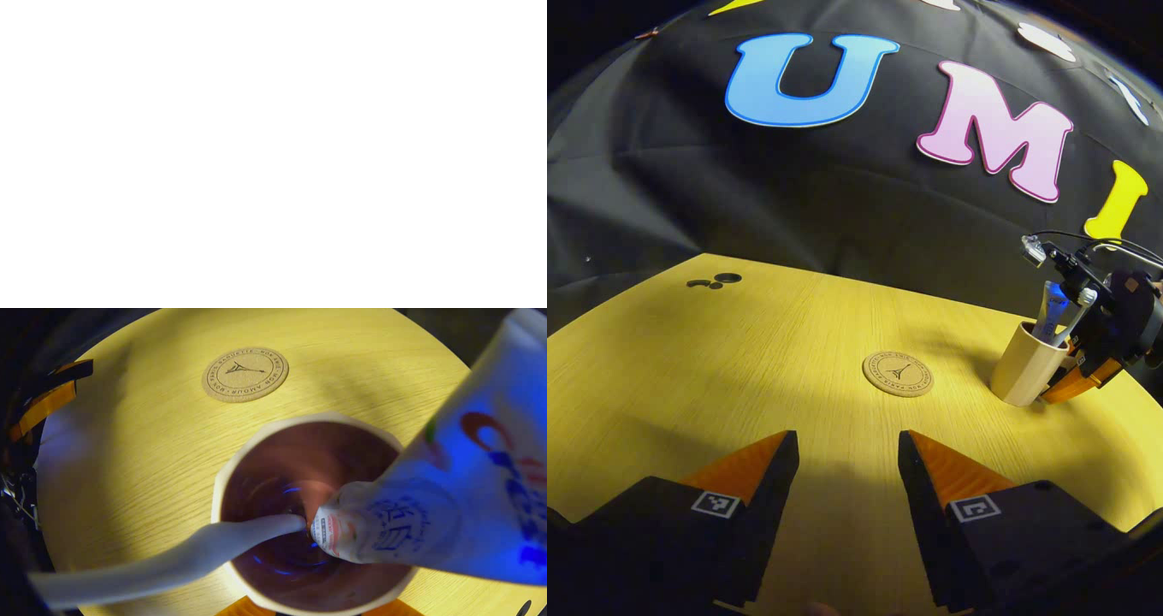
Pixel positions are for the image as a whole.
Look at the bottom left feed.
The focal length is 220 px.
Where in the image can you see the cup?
(311,515)

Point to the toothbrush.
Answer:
(170, 563)

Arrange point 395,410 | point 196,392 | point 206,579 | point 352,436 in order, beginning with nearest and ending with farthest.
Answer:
point 352,436, point 206,579, point 395,410, point 196,392

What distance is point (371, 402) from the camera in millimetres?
189

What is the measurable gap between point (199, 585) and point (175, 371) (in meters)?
0.259

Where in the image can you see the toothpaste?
(479, 499)

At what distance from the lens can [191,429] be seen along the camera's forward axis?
19.1cm

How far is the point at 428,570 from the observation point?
123 mm

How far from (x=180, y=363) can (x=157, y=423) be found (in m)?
0.103

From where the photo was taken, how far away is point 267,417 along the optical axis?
0.618 ft

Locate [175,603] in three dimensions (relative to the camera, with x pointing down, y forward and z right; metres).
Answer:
(0.129, 0.132, -0.094)

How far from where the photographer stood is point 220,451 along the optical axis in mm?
179

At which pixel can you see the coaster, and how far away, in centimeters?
(245,374), 21.2 centimeters

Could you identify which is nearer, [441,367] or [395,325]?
[441,367]

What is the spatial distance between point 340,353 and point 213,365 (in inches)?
5.87

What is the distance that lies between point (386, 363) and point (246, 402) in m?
0.174

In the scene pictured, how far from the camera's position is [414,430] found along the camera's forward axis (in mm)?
175

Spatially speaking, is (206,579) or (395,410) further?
(395,410)

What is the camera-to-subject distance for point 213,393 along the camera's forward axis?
20.5 cm

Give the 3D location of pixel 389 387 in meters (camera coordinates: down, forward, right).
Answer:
(-0.096, 0.196, 0.120)

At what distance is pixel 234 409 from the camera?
0.195 m
